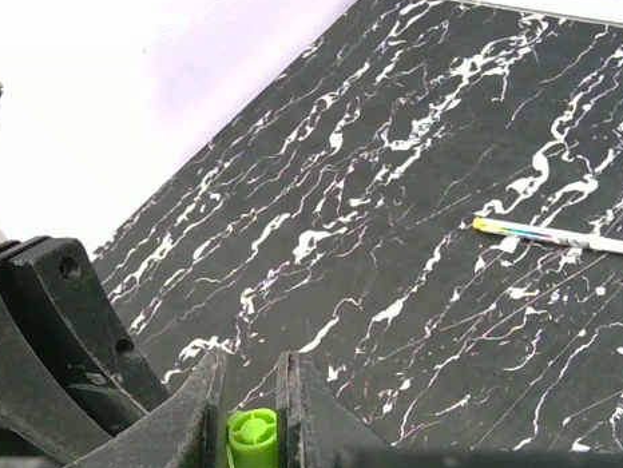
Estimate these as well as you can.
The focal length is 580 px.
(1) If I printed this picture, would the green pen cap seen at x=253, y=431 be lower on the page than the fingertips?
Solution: Yes.
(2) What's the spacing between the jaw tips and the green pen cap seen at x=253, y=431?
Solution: Something like 2.2 cm.
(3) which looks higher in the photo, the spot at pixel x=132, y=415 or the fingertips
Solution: The fingertips are higher in the photo.
